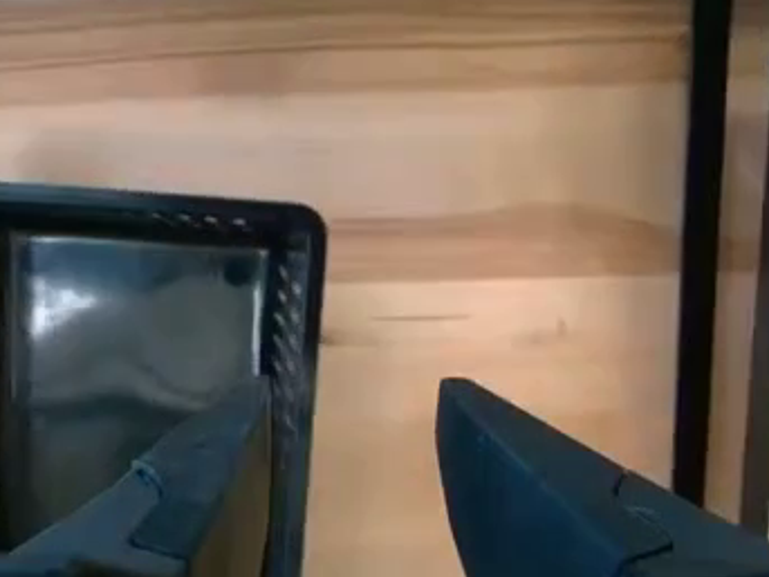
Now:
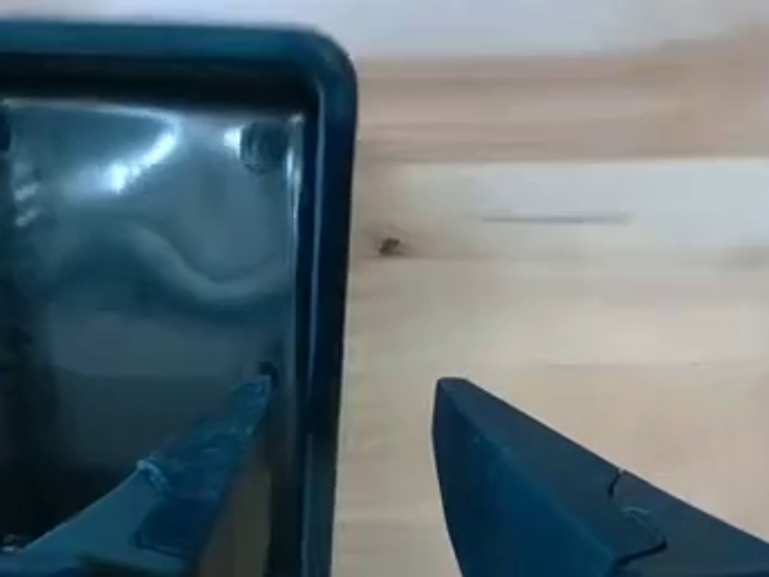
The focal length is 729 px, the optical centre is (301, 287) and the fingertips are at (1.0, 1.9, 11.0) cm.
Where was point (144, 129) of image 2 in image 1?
[159, 261]
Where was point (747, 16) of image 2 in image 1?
[520, 197]
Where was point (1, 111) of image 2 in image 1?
[47, 245]
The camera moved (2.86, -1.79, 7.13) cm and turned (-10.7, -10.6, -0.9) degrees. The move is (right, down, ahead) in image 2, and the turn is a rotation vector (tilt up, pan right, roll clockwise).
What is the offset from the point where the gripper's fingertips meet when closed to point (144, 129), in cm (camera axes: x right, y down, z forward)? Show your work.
Match in image 1: (159, 261)
Lens distortion: small
Corrected for the turn = (159, 261) rotated by (10.7, 10.6, 0.9) degrees = (296, 122)
Shift in x = 296 - 144 = 152 px
Pixels from centre = 296 - 301 = -5 px
Depth = (focal length * move right - pixels from centre * move ahead) / shift = (729 * 2.86 - (-5) * 7.13) / 152 = (2084.94 - (-35.65)) / 152 = 2120.59 / 152 = 14.0 cm
Right of the camera = (x - centre x) * depth / focal length = (144 - 301) * 14.0 / 729 = -3.0 cm
Down from the camera = (y - centre y) * depth / focal length = (129 - 287) * 14.0 / 729 = -3.0 cm
From the fingertips = (right, down, depth) - fingertips = (-3.0, -3.0, 14.0) - (1.0, 1.9, 11.0) = (-4.0, -4.9, 3.0) cm
Would the fingertips close on that exact spot? no
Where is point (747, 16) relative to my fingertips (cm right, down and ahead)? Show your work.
Match in image 1: (520, 197)
Lens distortion: too large to triangulate
Estimated depth: about 12.8 cm
Right of the camera = (x - centre x) * depth / focal length = (747 - 301) * 12.8 / 729 = 7.8 cm
Down from the camera = (y - centre y) * depth / focal length = (16 - 287) * 12.8 / 729 = -4.8 cm
From the fingertips = (right, down, depth) - fingertips = (7.8, -4.8, 12.8) - (1.0, 1.9, 11.0) = (6.8, -6.7, 1.8) cm
Would the fingertips close on that exact spot? no
